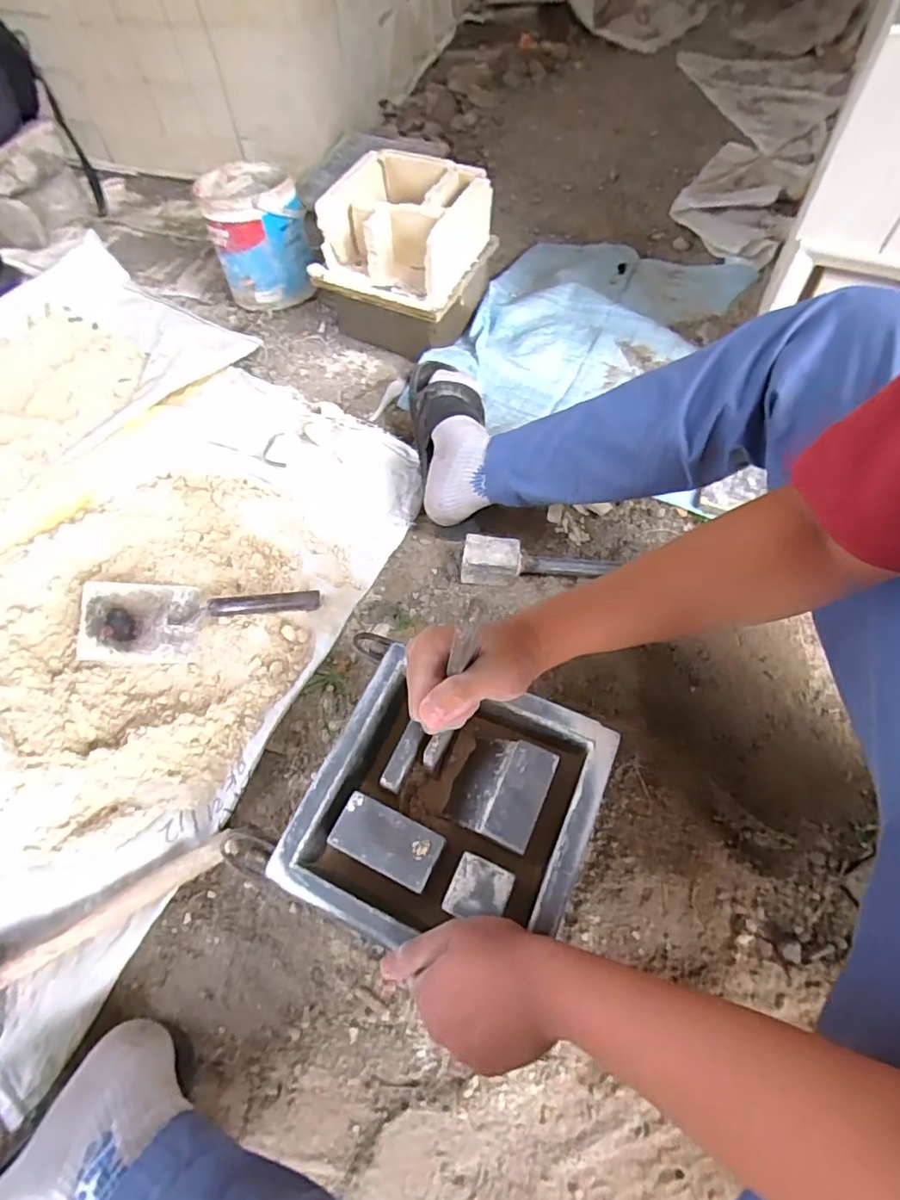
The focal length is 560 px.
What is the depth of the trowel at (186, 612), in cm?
70.7
